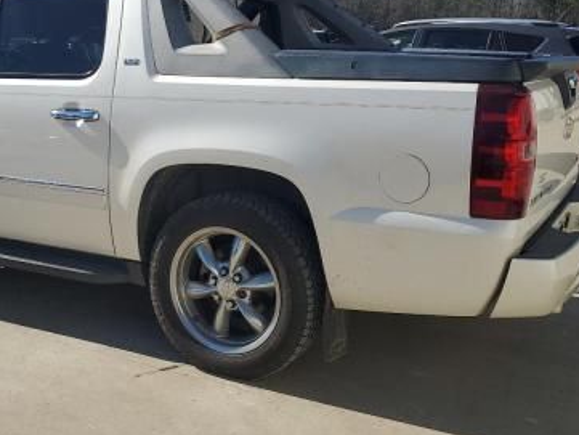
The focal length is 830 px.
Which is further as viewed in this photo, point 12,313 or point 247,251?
point 12,313

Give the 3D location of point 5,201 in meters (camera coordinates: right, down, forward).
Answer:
(-1.45, -0.08, 4.15)

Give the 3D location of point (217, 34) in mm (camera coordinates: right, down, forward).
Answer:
(-325, -829, 3723)

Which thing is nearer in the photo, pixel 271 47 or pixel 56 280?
pixel 271 47

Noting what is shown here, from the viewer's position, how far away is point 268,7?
484 centimetres

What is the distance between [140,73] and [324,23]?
176 cm

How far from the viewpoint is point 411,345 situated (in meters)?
4.38

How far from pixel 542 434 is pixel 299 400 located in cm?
99

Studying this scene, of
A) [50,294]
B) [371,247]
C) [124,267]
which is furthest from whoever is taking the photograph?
[50,294]

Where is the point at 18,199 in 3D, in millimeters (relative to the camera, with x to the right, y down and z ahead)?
(-1366, -86, 4100)

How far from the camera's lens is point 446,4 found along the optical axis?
2052 inches

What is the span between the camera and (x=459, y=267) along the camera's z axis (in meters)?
3.25

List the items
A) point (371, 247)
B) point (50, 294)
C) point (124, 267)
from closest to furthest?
point (371, 247) < point (124, 267) < point (50, 294)

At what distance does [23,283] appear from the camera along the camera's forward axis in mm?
5090

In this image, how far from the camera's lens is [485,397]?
3.83 meters

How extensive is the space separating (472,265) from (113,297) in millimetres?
2482

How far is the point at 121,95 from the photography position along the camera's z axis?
3773 millimetres

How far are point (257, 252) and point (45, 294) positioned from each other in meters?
1.80

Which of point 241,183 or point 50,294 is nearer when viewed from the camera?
point 241,183

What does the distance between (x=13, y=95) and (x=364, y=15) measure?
49.4 m

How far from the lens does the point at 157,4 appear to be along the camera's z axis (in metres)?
3.86

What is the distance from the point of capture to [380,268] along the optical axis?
133 inches

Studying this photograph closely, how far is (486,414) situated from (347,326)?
781 millimetres
